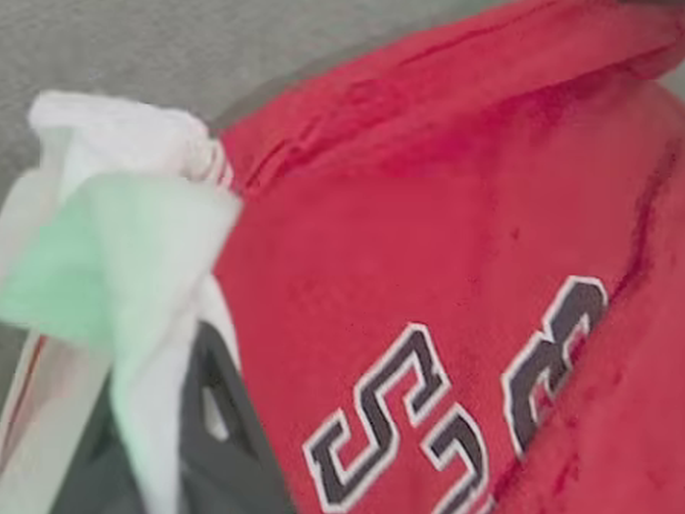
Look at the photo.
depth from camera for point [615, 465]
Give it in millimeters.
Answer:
279 millimeters
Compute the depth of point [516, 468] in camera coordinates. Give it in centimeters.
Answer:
26.1 centimeters
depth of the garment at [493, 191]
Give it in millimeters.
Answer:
295 millimeters
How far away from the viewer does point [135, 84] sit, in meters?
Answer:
0.239 meters
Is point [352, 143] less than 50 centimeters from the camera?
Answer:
yes
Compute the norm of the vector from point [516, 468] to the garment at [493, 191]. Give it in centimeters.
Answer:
9.9 centimeters
